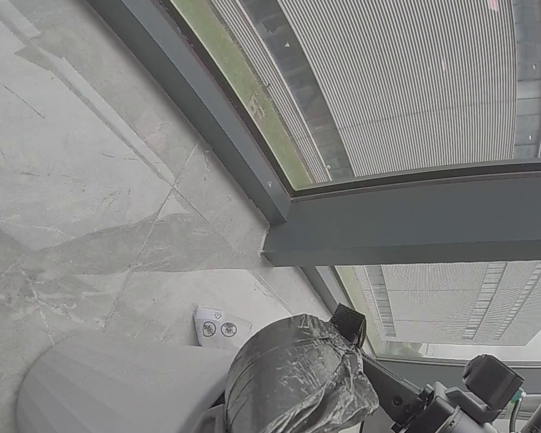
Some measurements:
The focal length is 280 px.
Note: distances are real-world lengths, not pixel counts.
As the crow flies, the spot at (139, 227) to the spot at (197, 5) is 35.8 cm.
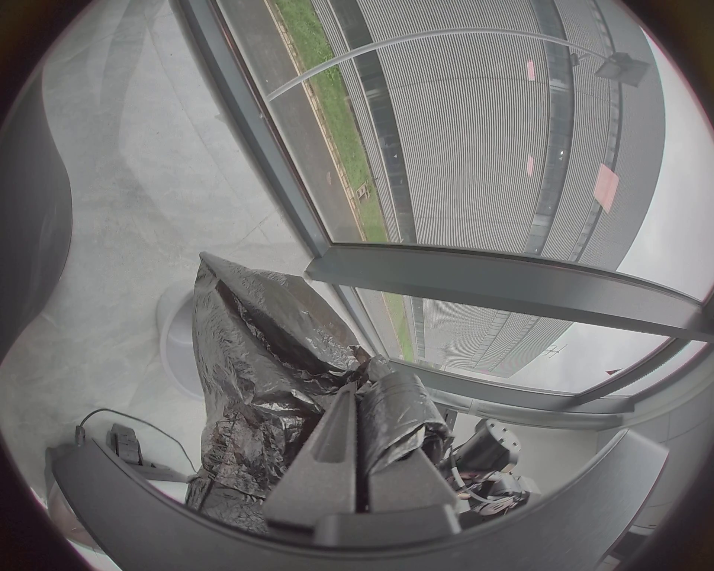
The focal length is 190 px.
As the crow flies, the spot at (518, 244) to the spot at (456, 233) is 19.5 cm.
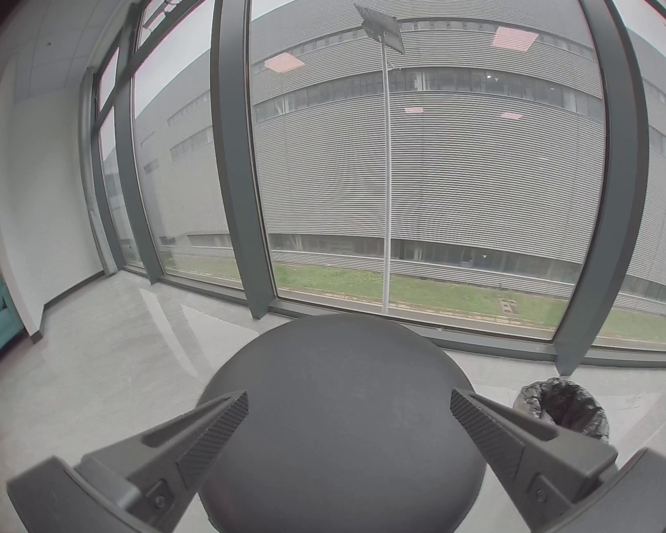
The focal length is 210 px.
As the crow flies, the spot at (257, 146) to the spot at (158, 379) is 111.2 cm.
